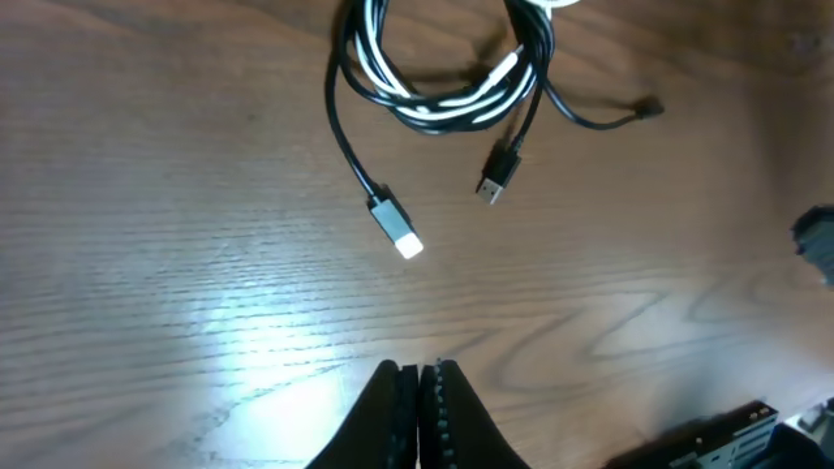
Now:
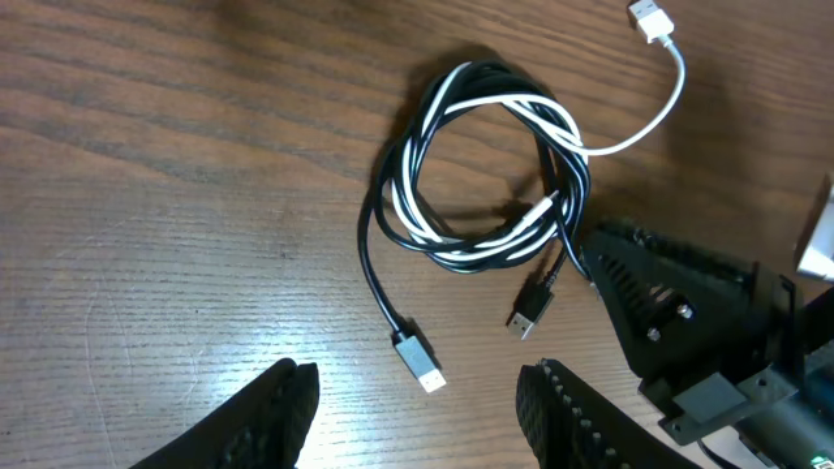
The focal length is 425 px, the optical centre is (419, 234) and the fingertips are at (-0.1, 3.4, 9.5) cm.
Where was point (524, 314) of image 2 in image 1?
[493, 179]
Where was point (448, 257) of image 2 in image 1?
[417, 116]
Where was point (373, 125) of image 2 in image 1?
out of view
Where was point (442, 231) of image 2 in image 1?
[410, 89]
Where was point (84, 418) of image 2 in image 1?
[71, 287]
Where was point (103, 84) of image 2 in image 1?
out of view
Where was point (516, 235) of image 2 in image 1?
[483, 94]
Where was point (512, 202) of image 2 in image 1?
[478, 65]
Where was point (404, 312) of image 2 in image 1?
[377, 178]
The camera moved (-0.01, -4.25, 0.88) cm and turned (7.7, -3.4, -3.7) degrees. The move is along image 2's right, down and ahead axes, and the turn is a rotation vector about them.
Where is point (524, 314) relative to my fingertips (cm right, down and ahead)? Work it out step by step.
Same point in image 1: (493, 179)
Lens distortion: small
Corrected for the turn = (493, 179) rotated by (-7.7, 3.4, 3.7) degrees = (520, 242)
Disparity in y = 242 - 314 = -72 px
Pixels from centre = 242 - 234 = 8 px
Depth = (focal length * move down - pixels from centre * move ahead) / disparity = (425 * (-4.25) - 8 * 0.88) / (-72) = (-1806.25 - 7.04) / (-72) = -1813.29 / (-72) = 25.2 cm
Right of the camera = (x - centre x) * depth / focal length = (524 - 419) * 25.2 / 425 = 6.2 cm
Down from the camera = (y - centre y) * depth / focal length = (314 - 234) * 25.2 / 425 = 4.7 cm
Offset = (right, down, depth) - fingertips = (6.2, 4.7, 25.2) - (-0.1, 3.4, 9.5) = (6.3, 1.3, 15.7) cm
Between the fingers? no
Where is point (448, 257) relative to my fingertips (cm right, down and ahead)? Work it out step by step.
Same point in image 1: (417, 116)
Lens distortion: small
Corrected for the turn = (417, 116) rotated by (-7.7, 3.4, 3.7) degrees = (448, 176)
Disparity in y = 176 - 257 = -81 px
Pixels from centre = 176 - 234 = -58 px
Depth = (focal length * move down - pixels from centre * move ahead) / disparity = (425 * (-4.25) - (-58) * 0.88) / (-81) = (-1806.25 - (-51.04)) / (-81) = -1755.21 / (-81) = 21.7 cm
Right of the camera = (x - centre x) * depth / focal length = (448 - 419) * 21.7 / 425 = 1.5 cm
Down from the camera = (y - centre y) * depth / focal length = (257 - 234) * 21.7 / 425 = 1.2 cm
Offset = (right, down, depth) - fingertips = (1.5, 1.2, 21.7) - (-0.1, 3.4, 9.5) = (1.6, -2.2, 12.2) cm
Between the fingers? no
